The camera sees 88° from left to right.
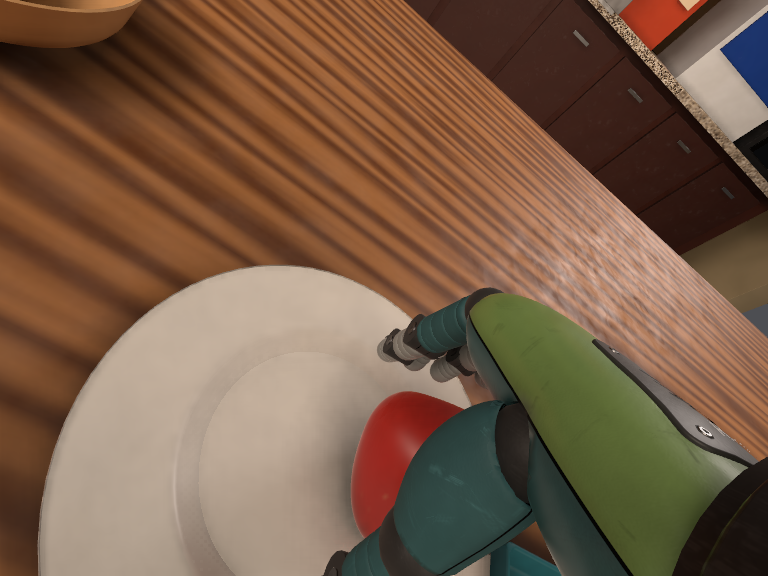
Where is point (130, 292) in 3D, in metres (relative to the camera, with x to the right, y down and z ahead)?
(-0.159, 0.003, 0.250)

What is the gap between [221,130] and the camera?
0.365 metres

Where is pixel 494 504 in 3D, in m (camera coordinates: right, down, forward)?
(0.024, 0.048, 0.088)

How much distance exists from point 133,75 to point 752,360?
1389mm

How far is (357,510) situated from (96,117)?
13.09 inches

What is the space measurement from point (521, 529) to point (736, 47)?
125.22 inches

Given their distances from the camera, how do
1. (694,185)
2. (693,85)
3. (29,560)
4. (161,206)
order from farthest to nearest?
(694,185)
(693,85)
(161,206)
(29,560)

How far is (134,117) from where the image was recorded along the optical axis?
1.044 ft

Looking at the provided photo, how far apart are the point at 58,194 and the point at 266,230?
13.7cm

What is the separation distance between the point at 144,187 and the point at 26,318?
0.120 meters

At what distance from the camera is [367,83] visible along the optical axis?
1.892ft

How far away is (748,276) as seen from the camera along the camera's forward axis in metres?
3.114

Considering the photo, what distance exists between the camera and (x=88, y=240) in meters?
0.252

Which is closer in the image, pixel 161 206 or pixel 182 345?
pixel 182 345

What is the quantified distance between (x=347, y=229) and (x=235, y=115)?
15.3 centimetres

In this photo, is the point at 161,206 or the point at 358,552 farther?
the point at 161,206

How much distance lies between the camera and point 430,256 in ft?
1.482

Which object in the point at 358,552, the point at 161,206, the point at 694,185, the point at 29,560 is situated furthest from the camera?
the point at 694,185

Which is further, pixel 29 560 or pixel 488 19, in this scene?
pixel 488 19

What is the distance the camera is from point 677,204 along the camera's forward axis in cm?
289.4

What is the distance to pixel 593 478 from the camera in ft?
0.230

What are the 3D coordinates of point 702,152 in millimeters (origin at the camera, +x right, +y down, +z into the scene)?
(2091, -890, 2621)

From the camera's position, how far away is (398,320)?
34.4 cm
